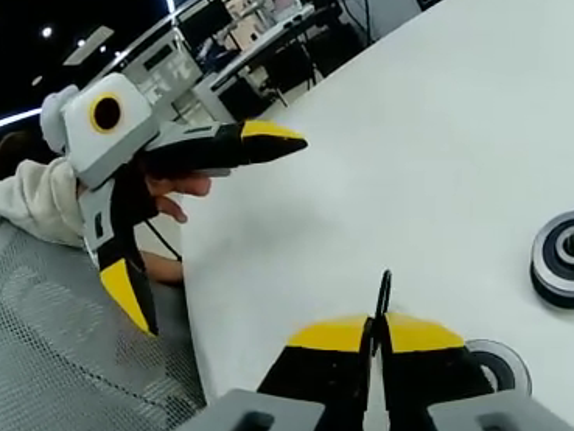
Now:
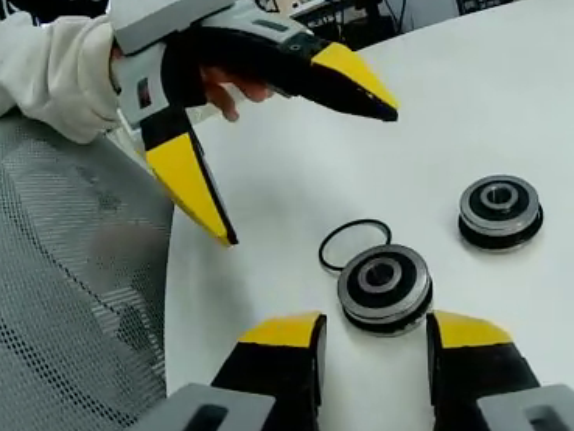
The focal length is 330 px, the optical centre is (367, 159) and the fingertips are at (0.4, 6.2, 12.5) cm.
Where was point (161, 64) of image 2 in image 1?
[110, 199]
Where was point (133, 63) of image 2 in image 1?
[92, 197]
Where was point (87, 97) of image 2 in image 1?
[64, 219]
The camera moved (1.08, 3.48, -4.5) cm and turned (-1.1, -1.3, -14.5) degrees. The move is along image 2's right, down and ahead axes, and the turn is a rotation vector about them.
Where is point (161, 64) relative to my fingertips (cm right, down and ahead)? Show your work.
Same point in image 1: (110, 199)
Lens distortion: too large to triangulate
Depth by eye ~ 13.9 cm
Right of the camera ~ -10.5 cm
Down from the camera ~ -4.8 cm
From the fingertips = (right, down, depth) - fingertips = (-10.5, -4.8, 13.9) - (0.4, 6.2, 12.5) = (-10.9, -11.0, 1.4) cm
Would closing now pinch that exact spot? no
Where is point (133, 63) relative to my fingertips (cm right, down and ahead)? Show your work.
Same point in image 1: (92, 197)
Lens distortion: too large to triangulate
Depth by eye ~ 13.9 cm
Right of the camera ~ -12.6 cm
Down from the camera ~ -5.2 cm
From the fingertips = (right, down, depth) - fingertips = (-12.6, -5.2, 13.9) - (0.4, 6.2, 12.5) = (-13.0, -11.4, 1.4) cm
Would closing now pinch that exact spot? no
